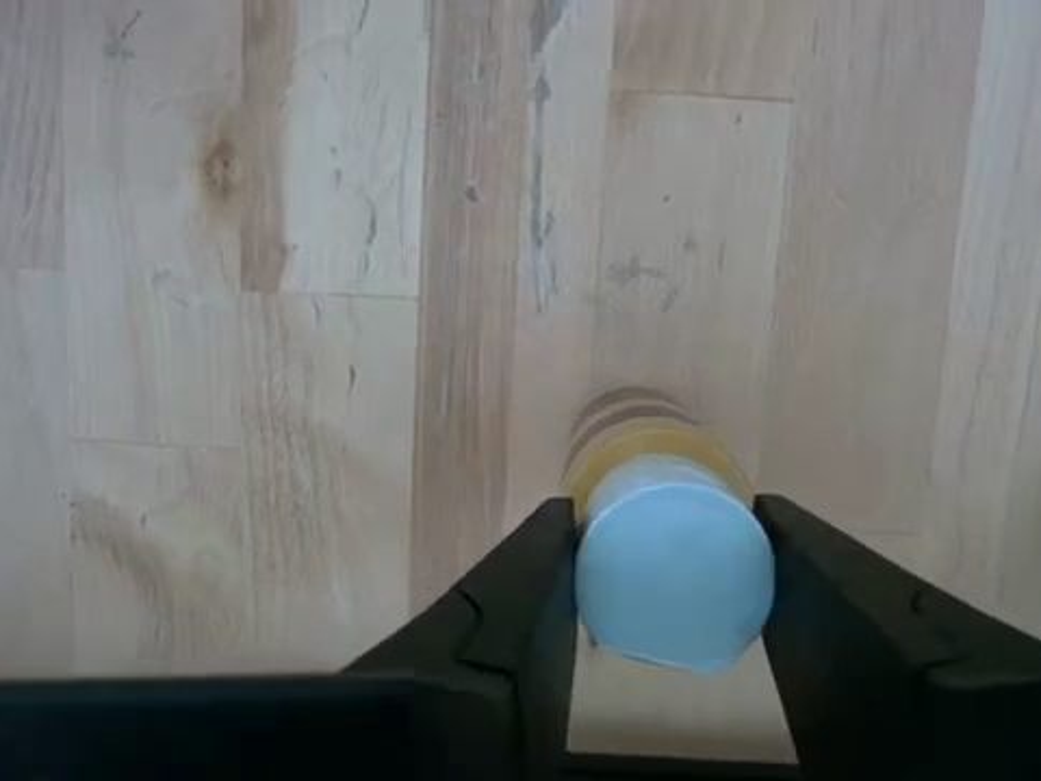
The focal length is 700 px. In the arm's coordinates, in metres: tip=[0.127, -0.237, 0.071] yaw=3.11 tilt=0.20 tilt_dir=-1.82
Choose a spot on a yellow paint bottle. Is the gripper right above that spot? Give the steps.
Yellow paint bottle: pixel (677, 591)
Spot straight below the gripper: (658, 519)
Offset right in the image ≈ 0.001 m
Offset up in the image ≈ -0.005 m
Image right, in the arm's axes = (cos(yaw), sin(yaw)) = (cos(3.11), sin(3.11)) = (-1.000, 0.032)
Image up, in the arm's axes = (-sin(yaw), cos(yaw)) = (-0.032, -1.000)
Move = offset right * image right + offset up * image up = 0.001 * (-1.000, 0.032) + (-0.005) * (-0.032, -1.000) = (-0.001, 0.005) m
Target = tip + move = (0.127, -0.237) + (-0.001, 0.005) = (0.126, -0.232) m
Distance to move = sqrt((-0.001)^2 + 0.005^2) = 0.005 m
Lined up (within 0.02 m)? 0.005 < 0.02, so yes
